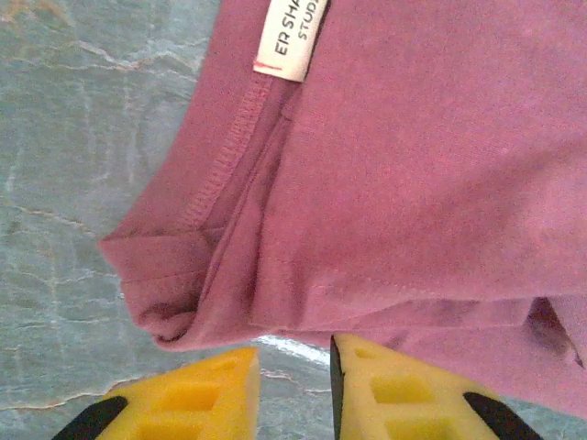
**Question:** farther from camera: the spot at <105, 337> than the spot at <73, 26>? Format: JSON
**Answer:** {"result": true}

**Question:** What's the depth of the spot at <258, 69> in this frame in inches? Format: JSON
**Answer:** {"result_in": 4.6}

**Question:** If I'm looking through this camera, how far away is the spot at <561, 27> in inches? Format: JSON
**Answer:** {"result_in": 4.9}

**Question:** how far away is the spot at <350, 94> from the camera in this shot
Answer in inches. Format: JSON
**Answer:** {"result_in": 4.7}

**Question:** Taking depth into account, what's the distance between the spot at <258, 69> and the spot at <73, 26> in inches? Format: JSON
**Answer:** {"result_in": 2.3}

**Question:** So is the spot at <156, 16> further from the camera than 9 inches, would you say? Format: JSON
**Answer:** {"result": false}

